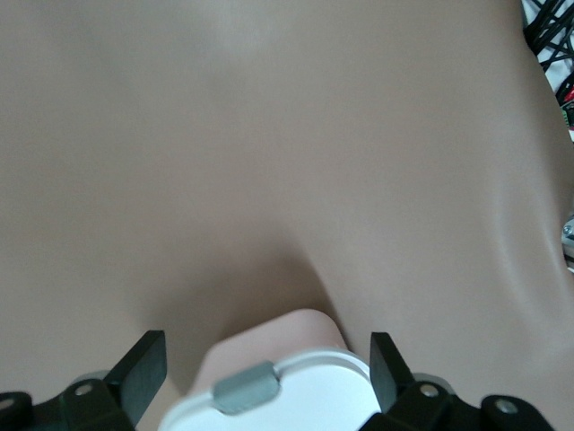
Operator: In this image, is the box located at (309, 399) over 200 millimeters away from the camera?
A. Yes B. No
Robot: A. Yes
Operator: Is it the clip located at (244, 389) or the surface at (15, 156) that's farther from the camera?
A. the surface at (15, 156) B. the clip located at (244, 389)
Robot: A. the surface at (15, 156)
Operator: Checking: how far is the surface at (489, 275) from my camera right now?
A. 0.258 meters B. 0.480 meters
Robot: B. 0.480 meters
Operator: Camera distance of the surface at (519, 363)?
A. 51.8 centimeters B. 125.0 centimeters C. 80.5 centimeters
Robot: A. 51.8 centimeters
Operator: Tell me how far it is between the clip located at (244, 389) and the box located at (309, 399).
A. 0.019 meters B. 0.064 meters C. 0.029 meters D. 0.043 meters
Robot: B. 0.064 meters
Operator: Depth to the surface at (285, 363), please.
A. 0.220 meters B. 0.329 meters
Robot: B. 0.329 meters
